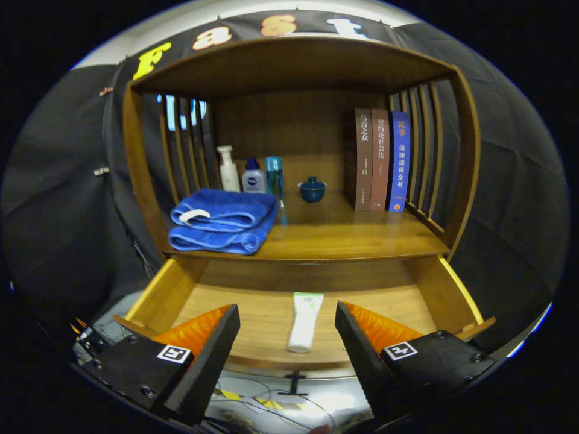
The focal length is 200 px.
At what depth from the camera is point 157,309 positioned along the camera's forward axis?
240 mm

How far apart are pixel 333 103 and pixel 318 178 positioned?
26.1cm

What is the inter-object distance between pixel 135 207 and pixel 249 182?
980mm

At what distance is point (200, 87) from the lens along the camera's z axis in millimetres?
317

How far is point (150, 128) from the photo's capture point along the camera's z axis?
0.746m

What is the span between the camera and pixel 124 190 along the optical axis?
2.919 feet

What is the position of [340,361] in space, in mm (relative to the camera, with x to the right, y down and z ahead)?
(76, 241, 204)

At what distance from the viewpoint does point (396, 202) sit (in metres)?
0.411

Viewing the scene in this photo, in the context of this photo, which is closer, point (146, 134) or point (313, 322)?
point (313, 322)

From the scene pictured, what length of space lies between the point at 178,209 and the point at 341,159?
44.7 cm

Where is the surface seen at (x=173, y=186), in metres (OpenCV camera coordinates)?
(-0.238, -0.075, 0.353)

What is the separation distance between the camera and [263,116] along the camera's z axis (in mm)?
492

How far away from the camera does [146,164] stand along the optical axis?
0.863ft

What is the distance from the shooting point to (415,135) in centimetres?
34.6

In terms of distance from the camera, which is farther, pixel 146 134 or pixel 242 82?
pixel 146 134

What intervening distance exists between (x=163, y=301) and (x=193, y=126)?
0.462 m

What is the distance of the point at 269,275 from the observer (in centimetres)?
39.8

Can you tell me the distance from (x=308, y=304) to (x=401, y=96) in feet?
1.924

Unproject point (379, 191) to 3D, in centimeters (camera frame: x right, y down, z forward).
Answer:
(20.3, -6.8, 41.1)

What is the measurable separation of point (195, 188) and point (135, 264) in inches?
43.17

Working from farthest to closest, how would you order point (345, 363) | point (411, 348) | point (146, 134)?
point (146, 134) > point (345, 363) > point (411, 348)

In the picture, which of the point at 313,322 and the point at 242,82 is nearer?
the point at 313,322

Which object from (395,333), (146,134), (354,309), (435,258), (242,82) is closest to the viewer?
(395,333)
